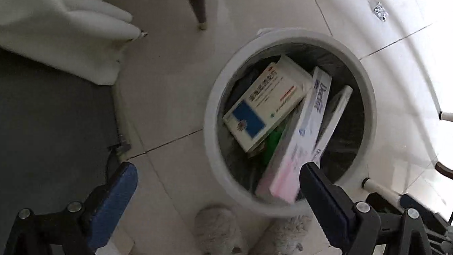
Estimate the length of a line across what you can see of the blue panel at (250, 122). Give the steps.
Actual span ≈ 5.2 cm
Edges: (236, 106), (259, 132)
Apparent span = √((259 - 236)² + (132 - 106)²) = 35 px
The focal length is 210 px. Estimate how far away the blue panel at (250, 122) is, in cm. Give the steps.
Distance from the camera = focal length × actual span / apparent span = 210 × 5.2 / 35 = 31.2 cm
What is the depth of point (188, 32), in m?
0.48
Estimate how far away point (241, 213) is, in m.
0.49
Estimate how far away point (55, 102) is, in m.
0.28
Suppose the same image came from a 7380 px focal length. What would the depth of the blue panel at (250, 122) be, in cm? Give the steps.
Distance from the camera = focal length × actual span / apparent span = 7380 × 5.2 / 35 = 1096.5 cm
